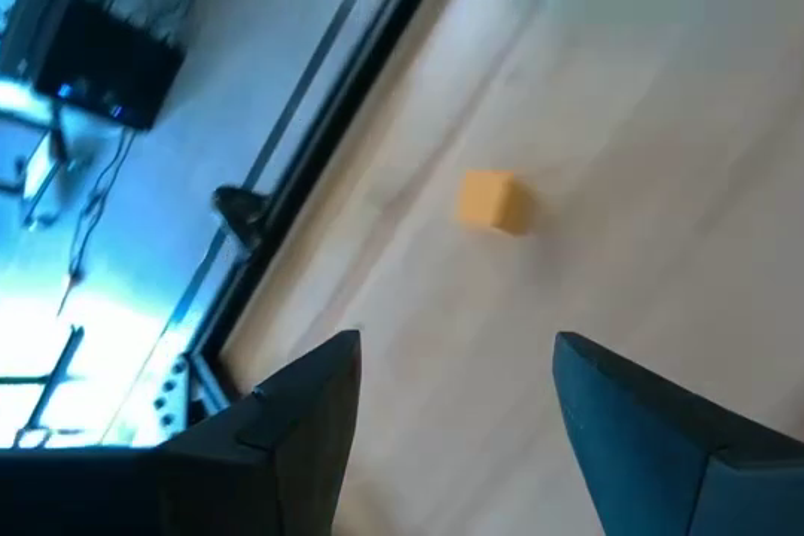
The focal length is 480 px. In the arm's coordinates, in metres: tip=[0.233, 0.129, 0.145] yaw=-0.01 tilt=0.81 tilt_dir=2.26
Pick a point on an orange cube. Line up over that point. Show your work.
Orange cube: pixel (492, 201)
Spot straight below the gripper: (626, 372)
Offset right in the image ≈ -0.052 m
Offset up in the image ≈ 0.091 m
Image right, in the arm's axes = (cos(yaw), sin(yaw)) = (cos(-0.01), sin(-0.01)) = (1.000, -0.010)
Image up, in the arm's axes = (-sin(yaw), cos(yaw)) = (0.010, 1.000)
Move = offset right × image right + offset up × image up = -0.052 × (1.000, -0.010) + 0.091 × (0.010, 1.000) = (-0.051, 0.092) m
Target = tip + move = (0.233, 0.129) + (-0.051, 0.092) = (0.182, 0.221) m
Distance to move = √((-0.051)² + 0.092²) = 0.105 m
Lined up already (within 0.02 m)? 0.105 ≥ 0.02, so no
